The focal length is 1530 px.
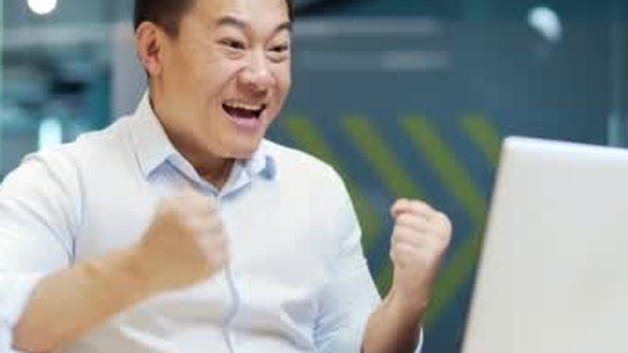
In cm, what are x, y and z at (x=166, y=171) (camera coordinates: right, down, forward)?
(-25, -1, 255)

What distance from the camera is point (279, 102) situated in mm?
2557

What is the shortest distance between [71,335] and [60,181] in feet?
1.43

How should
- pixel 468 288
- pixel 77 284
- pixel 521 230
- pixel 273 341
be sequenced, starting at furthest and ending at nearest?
1. pixel 468 288
2. pixel 273 341
3. pixel 77 284
4. pixel 521 230

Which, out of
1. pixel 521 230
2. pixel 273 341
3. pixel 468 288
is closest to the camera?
pixel 521 230

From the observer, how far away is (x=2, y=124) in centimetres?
460

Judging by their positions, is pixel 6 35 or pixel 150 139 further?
pixel 6 35

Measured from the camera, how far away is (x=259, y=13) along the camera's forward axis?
8.39ft

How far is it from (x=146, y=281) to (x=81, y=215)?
0.57 metres

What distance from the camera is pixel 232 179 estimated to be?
257cm

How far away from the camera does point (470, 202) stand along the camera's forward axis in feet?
14.9

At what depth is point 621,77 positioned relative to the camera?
4550 mm

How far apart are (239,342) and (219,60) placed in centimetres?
47

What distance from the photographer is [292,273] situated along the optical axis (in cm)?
254

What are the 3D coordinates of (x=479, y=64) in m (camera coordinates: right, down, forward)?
(0.49, -0.33, 4.55)

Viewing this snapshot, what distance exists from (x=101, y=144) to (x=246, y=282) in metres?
0.34

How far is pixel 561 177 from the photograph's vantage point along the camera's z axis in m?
1.63

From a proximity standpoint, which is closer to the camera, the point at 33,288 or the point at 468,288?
the point at 33,288

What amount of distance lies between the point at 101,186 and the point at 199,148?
0.63 ft

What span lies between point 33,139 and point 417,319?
8.06ft

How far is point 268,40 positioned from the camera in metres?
2.56

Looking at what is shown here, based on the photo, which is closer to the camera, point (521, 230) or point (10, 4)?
point (521, 230)

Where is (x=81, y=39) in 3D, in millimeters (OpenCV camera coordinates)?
(-703, -415, 4603)
